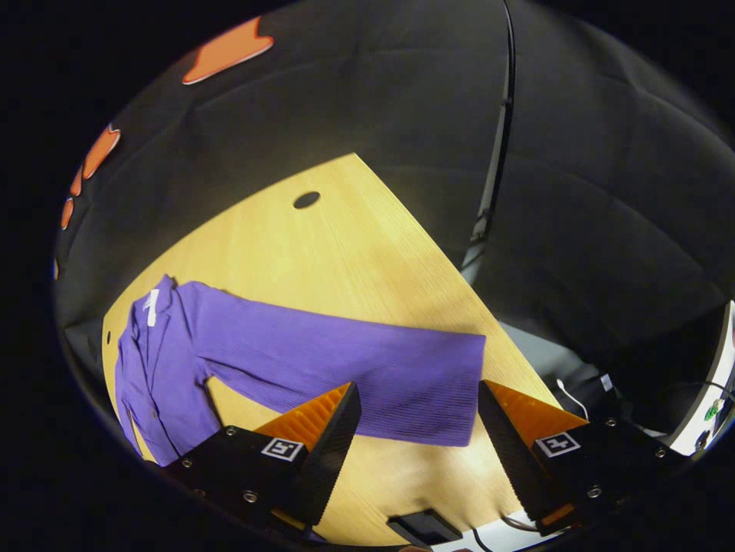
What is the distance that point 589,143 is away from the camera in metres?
0.258

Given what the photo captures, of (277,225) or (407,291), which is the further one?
(277,225)

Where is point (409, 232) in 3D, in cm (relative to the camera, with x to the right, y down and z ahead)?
(5.5, -6.6, 32.2)

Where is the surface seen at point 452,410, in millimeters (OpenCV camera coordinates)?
(70, 136, 178)

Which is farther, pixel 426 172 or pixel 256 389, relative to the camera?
pixel 426 172

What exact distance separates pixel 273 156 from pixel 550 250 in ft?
2.450

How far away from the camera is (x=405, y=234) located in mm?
321

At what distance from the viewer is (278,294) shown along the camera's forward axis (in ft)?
1.031

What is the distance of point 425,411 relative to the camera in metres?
0.185

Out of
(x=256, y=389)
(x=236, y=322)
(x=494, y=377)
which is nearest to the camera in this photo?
(x=494, y=377)

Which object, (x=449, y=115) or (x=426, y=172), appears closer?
(x=449, y=115)

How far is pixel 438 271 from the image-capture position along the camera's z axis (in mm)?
275

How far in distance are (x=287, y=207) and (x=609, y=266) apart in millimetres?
753

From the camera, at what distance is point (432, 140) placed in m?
0.462

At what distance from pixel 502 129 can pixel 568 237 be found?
35.0 centimetres

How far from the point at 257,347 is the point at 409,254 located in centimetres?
23.1

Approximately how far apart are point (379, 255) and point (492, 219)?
529mm

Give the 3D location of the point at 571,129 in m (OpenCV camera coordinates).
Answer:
(0.376, -0.341, 0.269)

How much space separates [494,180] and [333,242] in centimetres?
50.0

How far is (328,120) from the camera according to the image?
1.280 feet

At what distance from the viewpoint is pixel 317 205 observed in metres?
0.412

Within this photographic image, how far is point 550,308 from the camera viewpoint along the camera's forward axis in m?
0.690

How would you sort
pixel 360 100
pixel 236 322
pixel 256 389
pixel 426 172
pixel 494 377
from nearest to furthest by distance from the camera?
pixel 494 377 → pixel 256 389 → pixel 236 322 → pixel 360 100 → pixel 426 172
